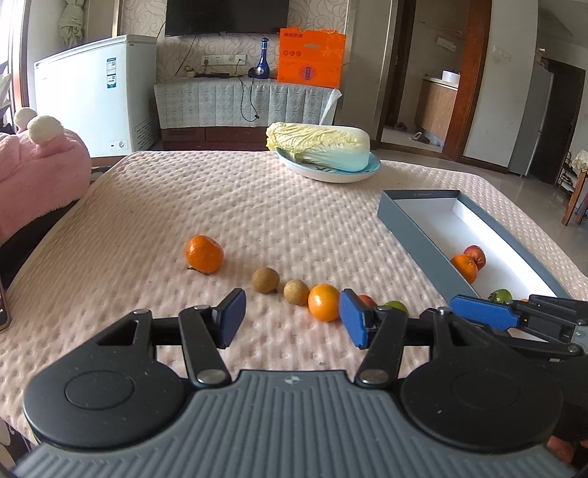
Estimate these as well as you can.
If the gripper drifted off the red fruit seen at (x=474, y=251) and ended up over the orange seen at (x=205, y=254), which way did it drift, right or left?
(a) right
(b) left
(b)
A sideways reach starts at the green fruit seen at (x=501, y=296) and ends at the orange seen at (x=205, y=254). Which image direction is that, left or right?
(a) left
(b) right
(a)
